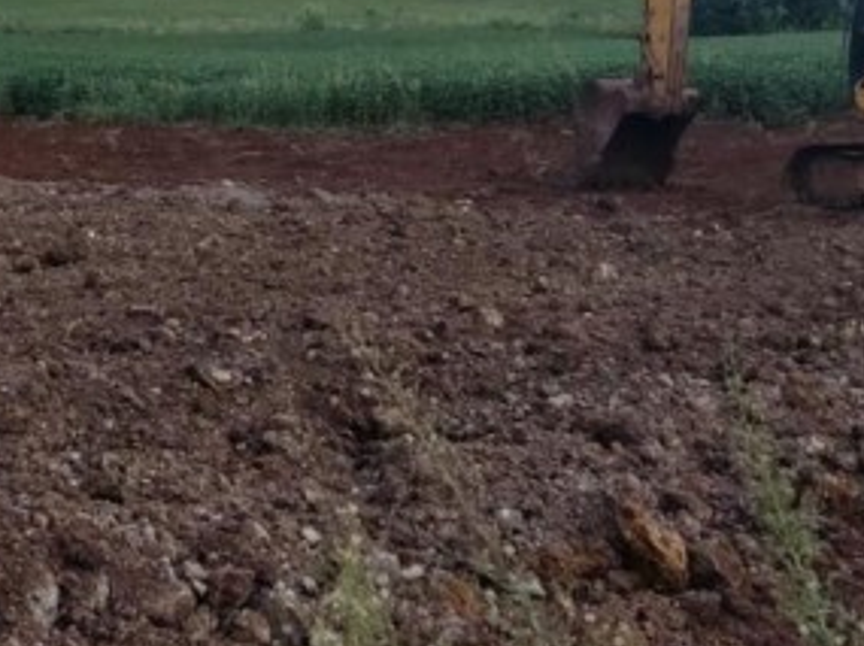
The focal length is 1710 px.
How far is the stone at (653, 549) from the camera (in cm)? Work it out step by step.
Edge pixels: (614, 505), (690, 581)
Real size ≈ 25.2 cm
Size in the image = √((690 − 614)² + (581 − 505)²) = 107 px
Depth = focal length × real size ÷ size in the image = 1710 × 25.2 ÷ 107 = 402.7 cm
